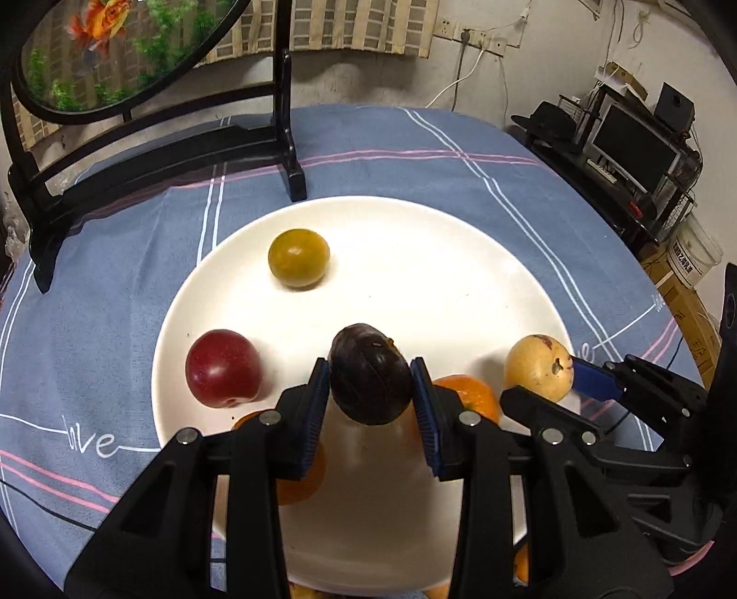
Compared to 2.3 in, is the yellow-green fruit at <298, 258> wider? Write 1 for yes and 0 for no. 0
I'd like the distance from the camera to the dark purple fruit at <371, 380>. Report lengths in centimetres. About 10.0 cm
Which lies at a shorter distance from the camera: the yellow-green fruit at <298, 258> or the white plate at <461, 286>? The yellow-green fruit
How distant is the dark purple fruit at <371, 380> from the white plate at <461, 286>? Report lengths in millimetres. About 129 mm
